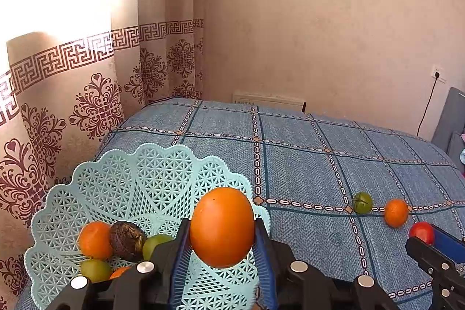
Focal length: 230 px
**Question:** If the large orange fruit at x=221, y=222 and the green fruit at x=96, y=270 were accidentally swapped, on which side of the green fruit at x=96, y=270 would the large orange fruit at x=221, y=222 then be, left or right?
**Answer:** left

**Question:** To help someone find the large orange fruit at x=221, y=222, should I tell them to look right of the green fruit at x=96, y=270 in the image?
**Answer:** yes

